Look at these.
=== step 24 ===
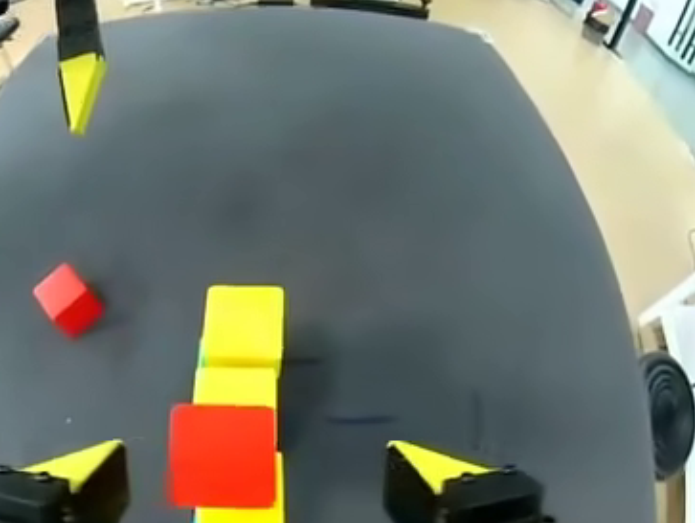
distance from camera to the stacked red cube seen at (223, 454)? 0.096m
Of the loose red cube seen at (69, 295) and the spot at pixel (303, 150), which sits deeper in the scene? The spot at pixel (303, 150)
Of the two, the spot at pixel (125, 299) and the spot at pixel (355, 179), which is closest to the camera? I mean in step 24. The spot at pixel (125, 299)
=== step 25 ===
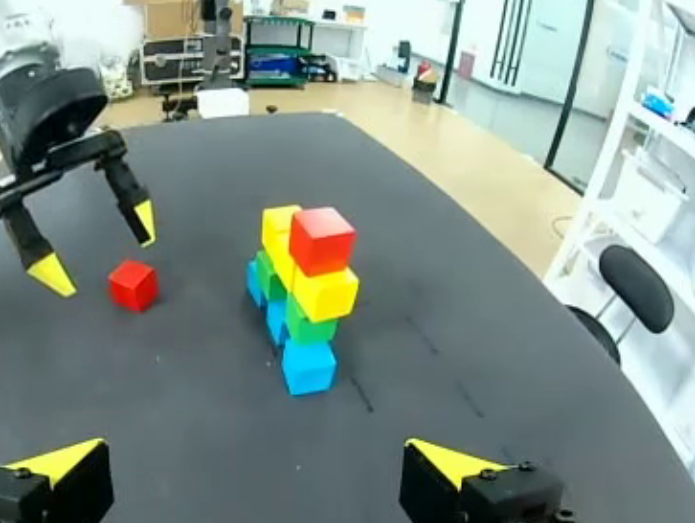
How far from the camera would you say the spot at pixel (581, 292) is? 1.417m
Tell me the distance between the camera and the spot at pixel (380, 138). 3.002m
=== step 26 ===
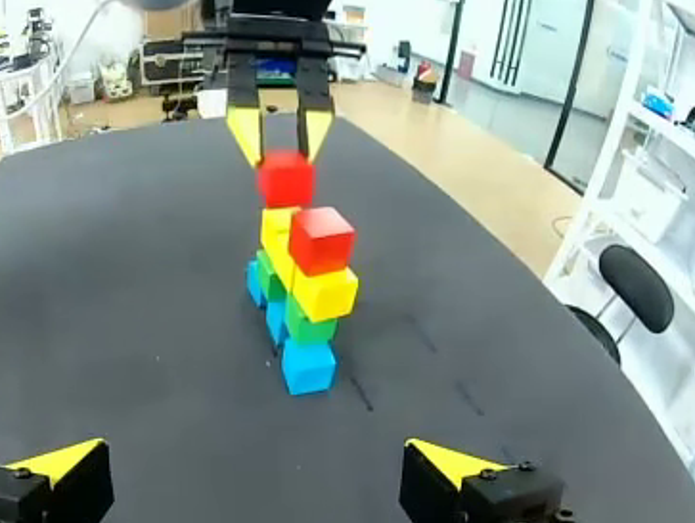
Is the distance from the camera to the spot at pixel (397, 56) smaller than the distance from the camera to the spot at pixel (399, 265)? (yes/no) No
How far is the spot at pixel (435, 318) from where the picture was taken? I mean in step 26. 0.377m
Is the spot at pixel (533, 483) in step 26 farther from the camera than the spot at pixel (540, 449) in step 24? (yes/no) No
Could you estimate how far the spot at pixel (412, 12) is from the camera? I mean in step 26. 4.465m
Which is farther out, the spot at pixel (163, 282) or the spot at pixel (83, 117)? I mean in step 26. The spot at pixel (83, 117)
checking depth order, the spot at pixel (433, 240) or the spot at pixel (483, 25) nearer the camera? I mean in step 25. The spot at pixel (433, 240)
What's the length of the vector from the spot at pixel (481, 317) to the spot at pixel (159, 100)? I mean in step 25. 3.410m
